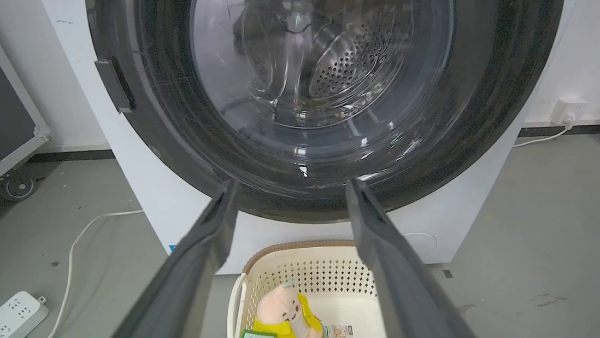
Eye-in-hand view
- I'd like the distance from the camera to point <512, 198>. Tell me briefly.
- 77.0 cm, roughly.
- Locate the door with one point.
- <292, 182>
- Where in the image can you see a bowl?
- No bowl in view, so I can't say.
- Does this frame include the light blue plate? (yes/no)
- No
